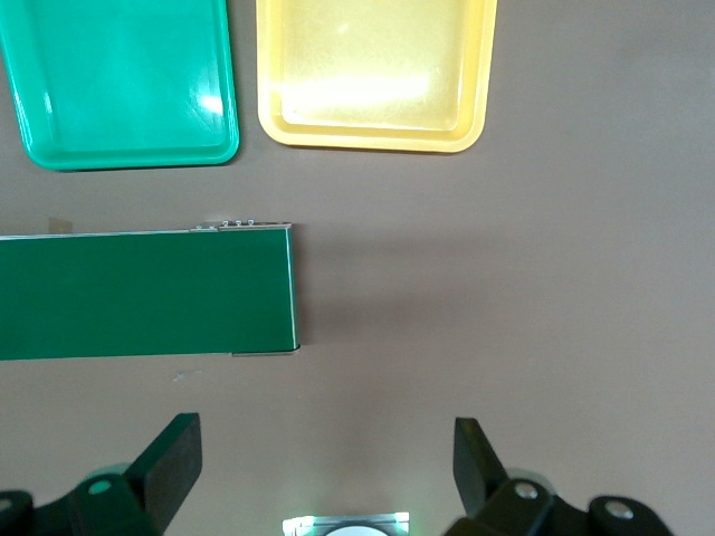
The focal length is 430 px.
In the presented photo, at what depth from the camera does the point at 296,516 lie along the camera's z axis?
2.227 feet

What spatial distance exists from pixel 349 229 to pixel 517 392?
1.129ft

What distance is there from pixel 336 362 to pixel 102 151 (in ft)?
1.334

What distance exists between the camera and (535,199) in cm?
56.0

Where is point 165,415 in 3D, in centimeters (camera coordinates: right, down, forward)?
(-28.4, 21.4, 62.8)

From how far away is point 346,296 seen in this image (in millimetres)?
587

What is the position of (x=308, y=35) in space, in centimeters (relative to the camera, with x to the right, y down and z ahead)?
(-6.0, -27.6, 50.4)

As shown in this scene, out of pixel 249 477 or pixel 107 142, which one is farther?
pixel 249 477

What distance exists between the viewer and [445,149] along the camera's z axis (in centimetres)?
52.0

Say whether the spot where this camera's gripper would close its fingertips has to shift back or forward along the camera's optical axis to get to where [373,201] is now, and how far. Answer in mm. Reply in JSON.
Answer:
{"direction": "forward", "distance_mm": 392}

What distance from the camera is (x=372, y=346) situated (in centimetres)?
60.7

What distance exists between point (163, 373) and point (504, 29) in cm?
63.2

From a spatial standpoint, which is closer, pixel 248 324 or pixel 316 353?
pixel 248 324

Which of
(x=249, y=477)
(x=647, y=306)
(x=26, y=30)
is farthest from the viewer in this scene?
(x=249, y=477)

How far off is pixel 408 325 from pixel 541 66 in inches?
14.43

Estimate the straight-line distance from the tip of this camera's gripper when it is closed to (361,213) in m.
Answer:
0.417

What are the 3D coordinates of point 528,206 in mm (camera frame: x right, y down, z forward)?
(220, -83, 562)

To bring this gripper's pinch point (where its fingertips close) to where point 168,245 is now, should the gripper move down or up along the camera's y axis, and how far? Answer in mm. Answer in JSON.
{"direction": "up", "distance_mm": 88}

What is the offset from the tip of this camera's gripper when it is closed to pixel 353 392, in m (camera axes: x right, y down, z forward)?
(0.001, 0.117, 0.461)

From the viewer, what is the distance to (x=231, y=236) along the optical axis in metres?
0.492

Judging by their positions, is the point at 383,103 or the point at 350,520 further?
the point at 350,520

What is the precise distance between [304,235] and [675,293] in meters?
0.519

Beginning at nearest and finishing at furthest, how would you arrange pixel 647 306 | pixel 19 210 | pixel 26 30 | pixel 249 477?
pixel 26 30 → pixel 19 210 → pixel 647 306 → pixel 249 477

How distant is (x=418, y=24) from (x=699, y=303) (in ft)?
1.767

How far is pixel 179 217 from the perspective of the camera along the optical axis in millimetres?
555

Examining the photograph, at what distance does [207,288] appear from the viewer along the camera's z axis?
50.8cm

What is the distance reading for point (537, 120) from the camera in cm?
53.5
